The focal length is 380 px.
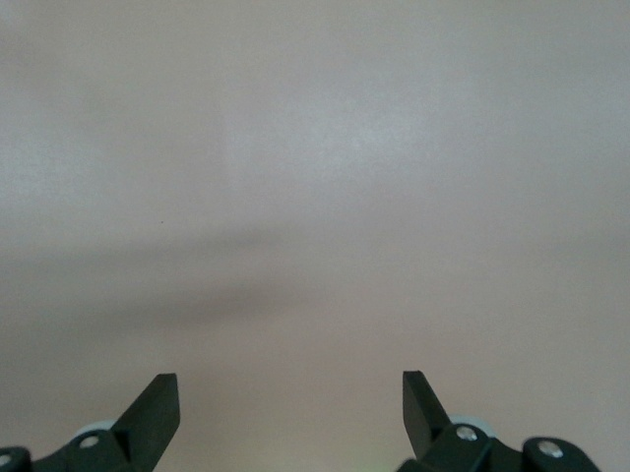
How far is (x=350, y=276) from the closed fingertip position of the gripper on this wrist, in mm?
464

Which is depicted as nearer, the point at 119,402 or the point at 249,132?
the point at 249,132

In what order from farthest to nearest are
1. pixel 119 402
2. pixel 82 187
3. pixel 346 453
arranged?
1. pixel 346 453
2. pixel 119 402
3. pixel 82 187

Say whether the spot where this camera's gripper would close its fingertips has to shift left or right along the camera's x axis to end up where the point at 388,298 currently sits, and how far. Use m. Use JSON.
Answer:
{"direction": "right", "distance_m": 0.128}

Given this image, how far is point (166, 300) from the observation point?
1.994 feet

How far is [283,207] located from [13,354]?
1.613 feet

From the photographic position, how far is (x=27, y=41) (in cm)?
53.9

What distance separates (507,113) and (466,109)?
0.068 metres

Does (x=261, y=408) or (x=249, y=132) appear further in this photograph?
(x=261, y=408)

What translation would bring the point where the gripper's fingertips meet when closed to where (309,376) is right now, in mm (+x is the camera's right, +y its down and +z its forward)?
(-3, 175, 481)

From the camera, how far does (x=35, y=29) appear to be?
1.761 feet

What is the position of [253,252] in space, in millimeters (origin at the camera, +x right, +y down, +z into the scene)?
(-102, 23, 606)

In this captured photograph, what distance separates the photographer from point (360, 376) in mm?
651

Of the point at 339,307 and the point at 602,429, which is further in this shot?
the point at 602,429

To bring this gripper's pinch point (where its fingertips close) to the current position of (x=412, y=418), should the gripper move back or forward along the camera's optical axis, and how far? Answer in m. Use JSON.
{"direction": "back", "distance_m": 0.020}

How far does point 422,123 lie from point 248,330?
43.3 centimetres

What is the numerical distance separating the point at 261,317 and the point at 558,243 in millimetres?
511

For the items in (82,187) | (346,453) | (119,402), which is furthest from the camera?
(346,453)

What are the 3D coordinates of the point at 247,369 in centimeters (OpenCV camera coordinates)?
(-11.7, 22.0, 63.5)

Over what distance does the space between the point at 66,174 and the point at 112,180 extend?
6.8 centimetres

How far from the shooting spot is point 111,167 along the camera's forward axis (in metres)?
0.572

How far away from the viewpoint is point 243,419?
64.9 cm

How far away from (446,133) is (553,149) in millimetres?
181

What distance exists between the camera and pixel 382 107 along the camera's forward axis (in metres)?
0.583

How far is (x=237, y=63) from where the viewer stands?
0.561m

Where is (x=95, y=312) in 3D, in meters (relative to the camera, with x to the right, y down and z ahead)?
(-0.353, 0.119, 0.602)

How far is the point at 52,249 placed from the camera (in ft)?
1.914
